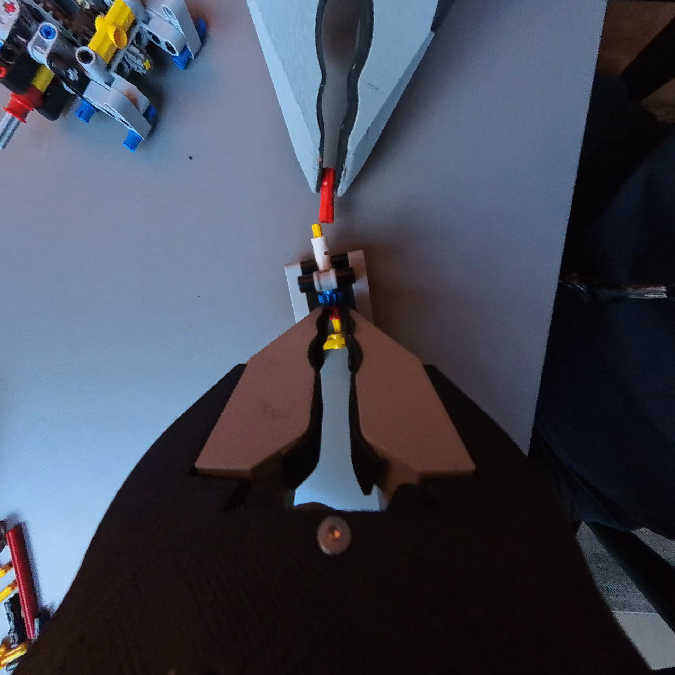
how far away is the surface at 29,327 from the camera in this shot
Give it in mm. Digits only. 150
Camera-to-surface at 674,254 range? Give it in mm. Digits only. 170
Estimate depth: the surface at 218,26. Give it in mm. Digits only. 143
From the camera's point of view, is the surface at 666,322 more than 300 millimeters away? No
How far is the surface at 524,364 from me, looking through this camera? Give it in mm. Digits only. 164
